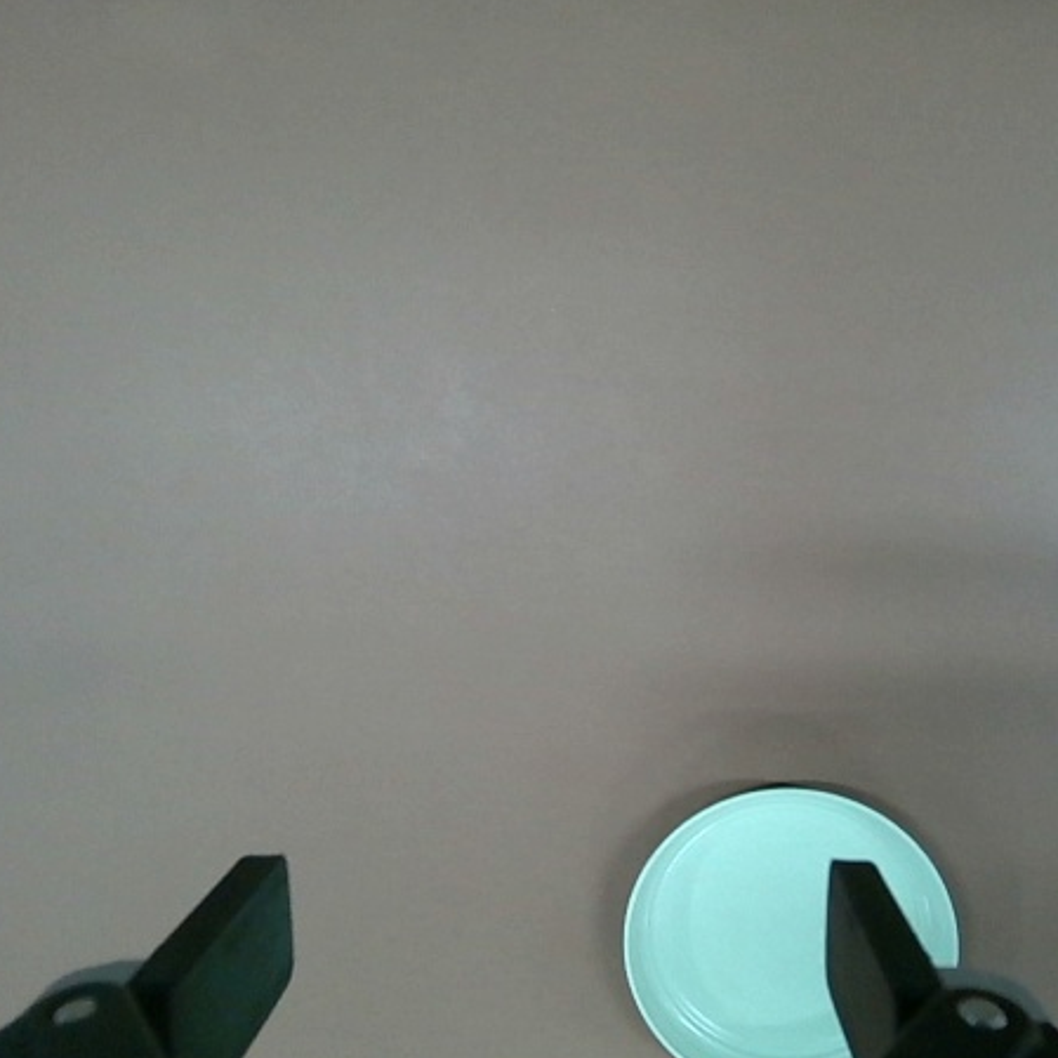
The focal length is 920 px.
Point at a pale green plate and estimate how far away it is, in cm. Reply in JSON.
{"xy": [726, 927], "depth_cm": 54.5}
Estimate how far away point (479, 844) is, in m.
0.556
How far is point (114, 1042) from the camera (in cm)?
9.3
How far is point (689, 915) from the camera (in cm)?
54.5
